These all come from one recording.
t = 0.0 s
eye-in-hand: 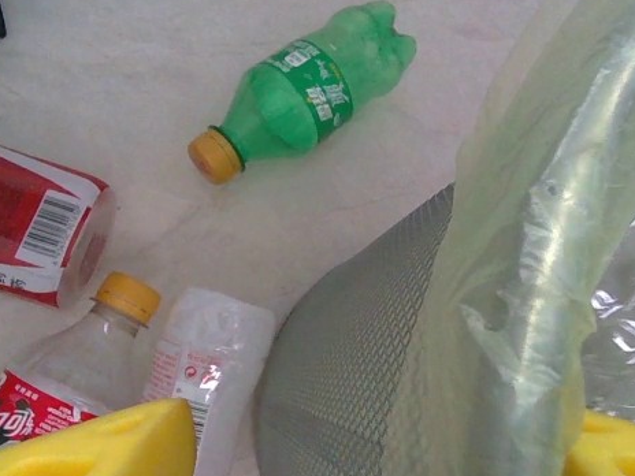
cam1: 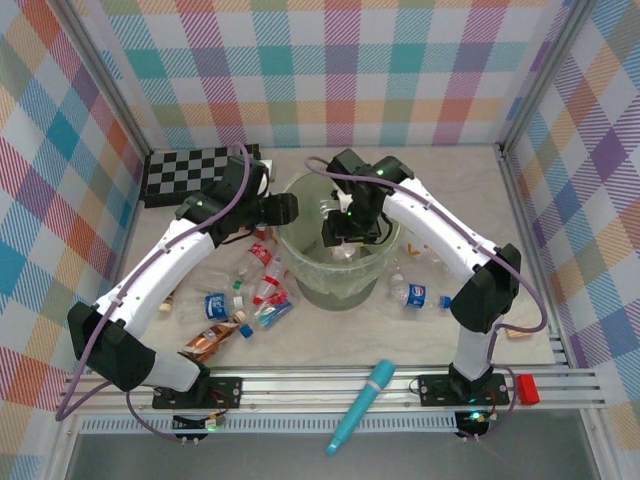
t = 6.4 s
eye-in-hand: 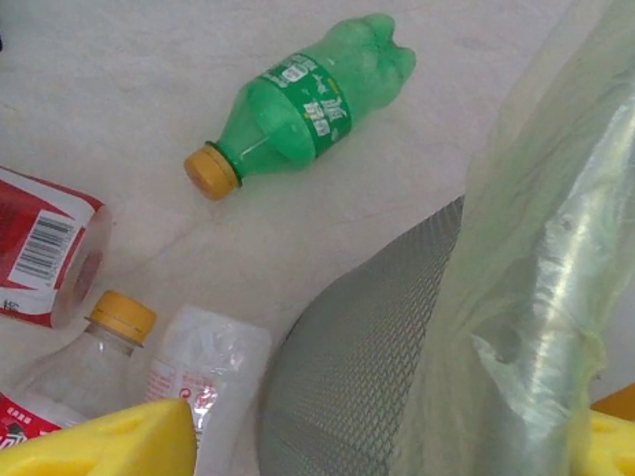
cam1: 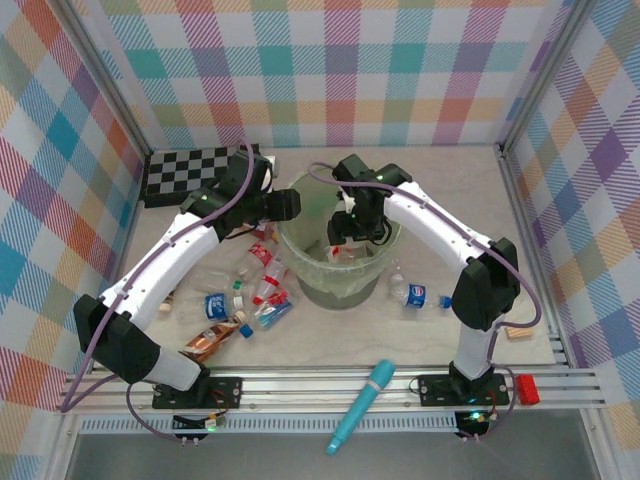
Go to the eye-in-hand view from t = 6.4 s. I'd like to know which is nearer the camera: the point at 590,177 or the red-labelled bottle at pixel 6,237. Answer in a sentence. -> Pretty sure it's the point at 590,177.
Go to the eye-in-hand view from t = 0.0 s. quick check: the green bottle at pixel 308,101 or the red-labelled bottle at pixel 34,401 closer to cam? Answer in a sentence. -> The red-labelled bottle is closer.
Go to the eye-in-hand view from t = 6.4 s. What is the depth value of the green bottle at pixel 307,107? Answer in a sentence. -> It's roughly 12.0 inches from the lens.
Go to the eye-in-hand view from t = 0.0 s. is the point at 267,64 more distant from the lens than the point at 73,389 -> yep
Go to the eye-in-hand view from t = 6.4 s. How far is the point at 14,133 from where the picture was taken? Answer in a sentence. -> It's 12.5 inches away.
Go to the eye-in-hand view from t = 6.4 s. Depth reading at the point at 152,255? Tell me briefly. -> 12.8 inches or so.
